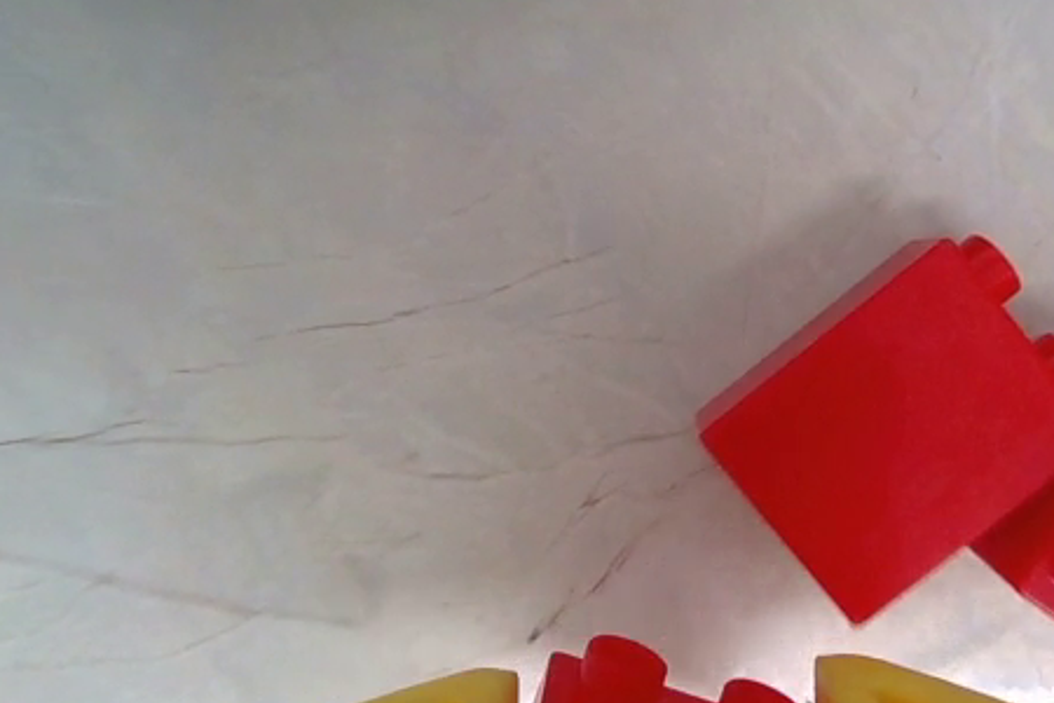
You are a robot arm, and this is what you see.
need width of the red lego located at [909, 418]
(Unit: millimetres) A rough figure will do. -> roughly 38mm
